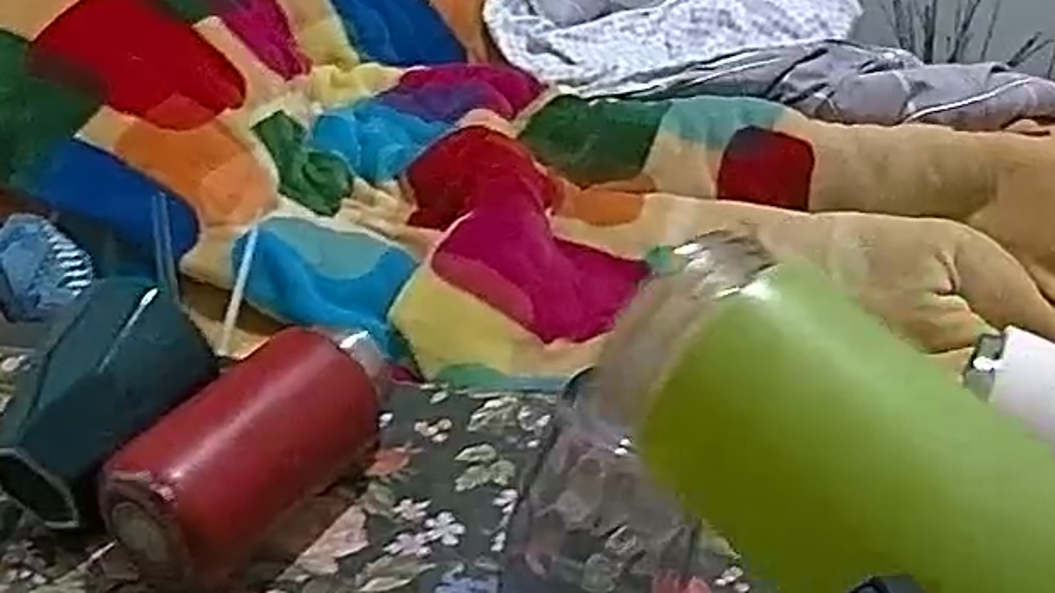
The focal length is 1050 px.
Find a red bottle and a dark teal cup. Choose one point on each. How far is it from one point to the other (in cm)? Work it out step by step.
Red bottle: at (251, 454), depth ~ 37.0 cm
Dark teal cup: at (94, 396), depth ~ 37.8 cm
Difference across the image ~ 6.4 cm
Depth difference = 37.8 - 37.0 = 0.8 cm
Distance = sqrt(difference across the image**2 + depth difference**2) = sqrt(6.4**2 + 0.8**2) = 6.4 cm
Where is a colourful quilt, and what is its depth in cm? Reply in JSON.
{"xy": [399, 106], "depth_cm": 95.1}
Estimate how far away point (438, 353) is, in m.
0.652
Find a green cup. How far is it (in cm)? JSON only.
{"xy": [871, 454], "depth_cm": 19.6}
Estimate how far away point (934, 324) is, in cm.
69.0
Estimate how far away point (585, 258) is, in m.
0.756
